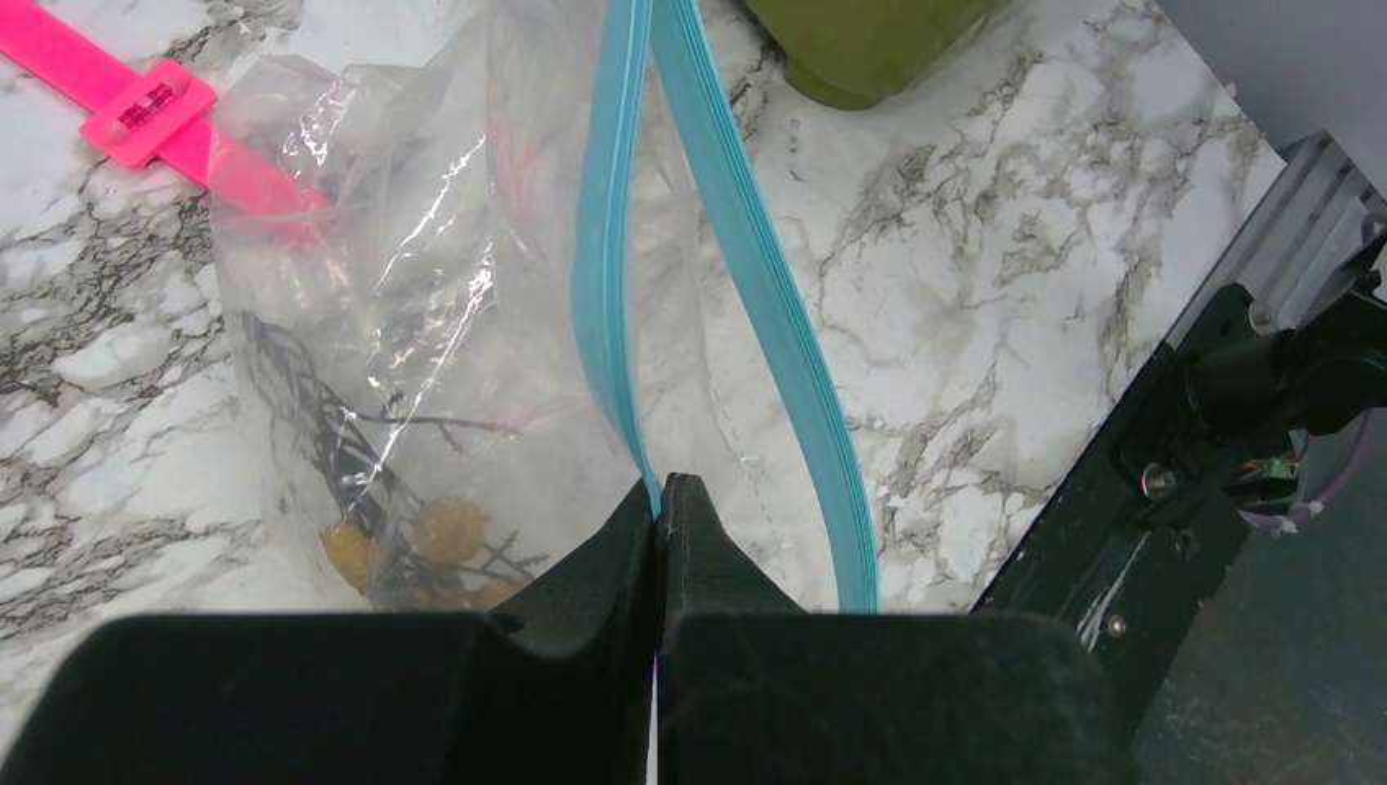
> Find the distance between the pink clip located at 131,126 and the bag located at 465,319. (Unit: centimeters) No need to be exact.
16 cm
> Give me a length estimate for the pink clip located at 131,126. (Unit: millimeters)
49 mm
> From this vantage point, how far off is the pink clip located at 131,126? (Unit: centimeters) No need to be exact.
29 cm
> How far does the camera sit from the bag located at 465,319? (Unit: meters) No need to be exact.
0.30 m
